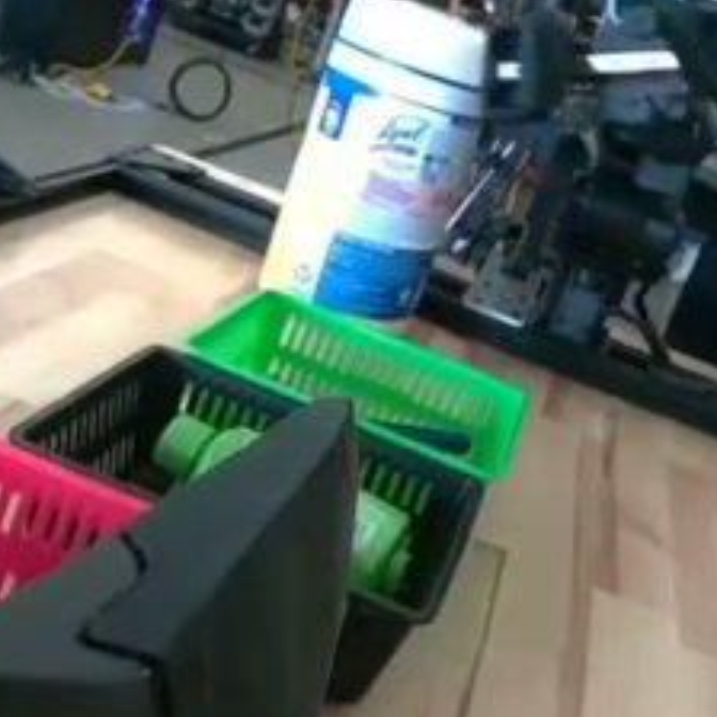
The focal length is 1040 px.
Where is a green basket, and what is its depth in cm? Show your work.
Position in the image: (283, 340)
Endpoints: (224, 314), (515, 440)
Size in the image = √((515 − 224)² + (440 − 314)²) = 317 px
Actual size ≈ 16.9 cm
Distance = focal length × actual size ÷ size in the image = 1040 × 16.9 ÷ 317 = 55.4 cm
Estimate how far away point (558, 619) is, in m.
0.478
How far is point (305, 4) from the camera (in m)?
4.828
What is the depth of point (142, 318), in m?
0.620
